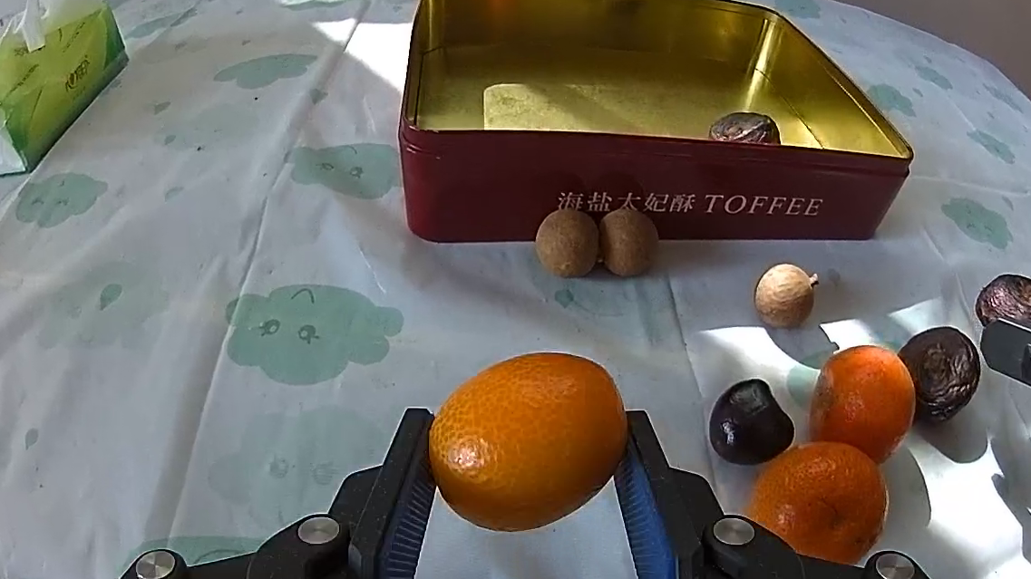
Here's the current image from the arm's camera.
Input: Camera-frame coordinates of the mandarin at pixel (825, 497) (x right, y down, z forward), in m?
Output: 0.080, 0.058, 0.124
